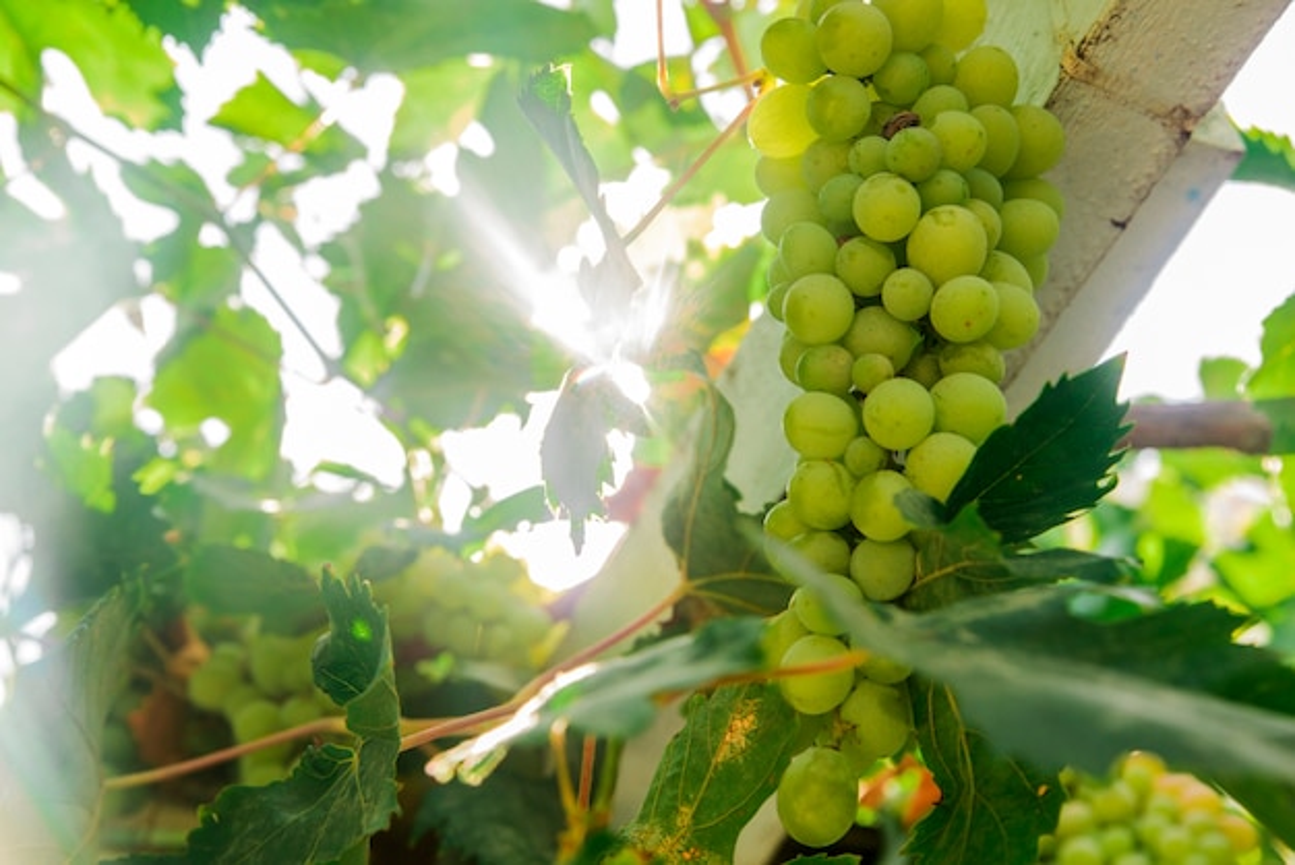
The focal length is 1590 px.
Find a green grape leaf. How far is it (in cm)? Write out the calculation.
Pixel: (615, 692)
Edges: (429, 770), (760, 630)
Size in pixels = √((760 - 429)² + (770 - 630)²) = 359 px
Real size ≈ 6.2 cm
Distance from the camera = focal length × real size / size in pixels = 1590 × 6.2 / 359 = 27.5 cm
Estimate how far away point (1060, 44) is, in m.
0.394
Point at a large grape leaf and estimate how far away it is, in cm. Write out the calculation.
Pixel: (1047, 456)
Edges: (985, 522), (1122, 359)
Size in pixels = √((1122 - 985)² + (522 - 359)²) = 213 px
Real size ≈ 4.4 cm
Distance from the camera = focal length × real size / size in pixels = 1590 × 4.4 / 213 = 32.8 cm
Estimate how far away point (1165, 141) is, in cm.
39.3
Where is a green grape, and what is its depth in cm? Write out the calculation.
Pixel: (818, 797)
Edges: (811, 845), (824, 748)
Size in pixels = √((824 - 811)² + (845 - 748)²) = 98 px
Real size ≈ 2.1 cm
Distance from the camera = focal length × real size / size in pixels = 1590 × 2.1 / 98 = 34.1 cm
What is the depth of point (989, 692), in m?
0.254
